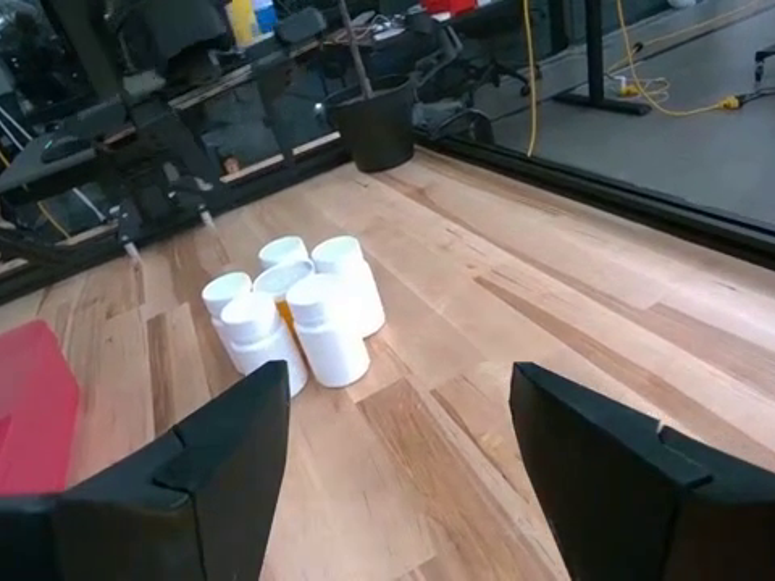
If the white-capped bottle near (318, 299) marks the destination, how far should the white cap near (231, 284) travel left/right, up/down and forward/back as the camera sees it? Right by 0.066 m; down by 0.010 m; back by 0.048 m
Is the white-capped bottle near (318, 299) less wide than 0.07 m? Yep
